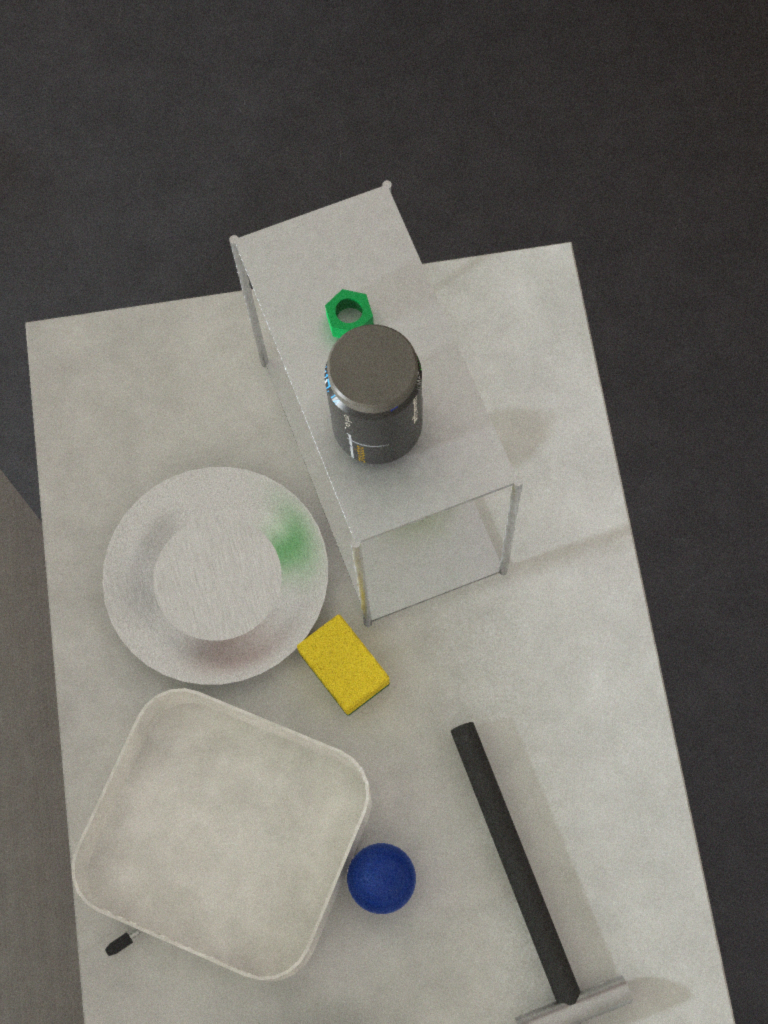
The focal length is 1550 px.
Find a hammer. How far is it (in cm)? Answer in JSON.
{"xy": [533, 901], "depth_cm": 149.3}
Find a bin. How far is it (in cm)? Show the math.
Position in the image: (223, 834)
Edge pixels: (175, 945), (270, 722)
Span in the image = √((270 − 175)² + (945 − 722)²) = 242 px
True span ≈ 23.3 cm
Distance from the camera = focal length × true span ÷ span in the image = 1550 × 23.3 ÷ 242 = 149.2 cm
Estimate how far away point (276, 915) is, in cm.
151.7
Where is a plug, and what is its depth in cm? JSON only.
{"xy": [121, 943], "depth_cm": 150.4}
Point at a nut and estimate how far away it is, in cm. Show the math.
Position in the image: (344, 303)
Edge pixels: (327, 318), (368, 304)
Span in the image = √((368 − 327)² + (318 − 304)²) = 43 px
True span ≈ 3.9 cm
Distance from the camera = focal length × true span ÷ span in the image = 1550 × 3.9 ÷ 43 = 140.6 cm
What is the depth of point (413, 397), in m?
1.258
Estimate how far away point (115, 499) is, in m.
1.659
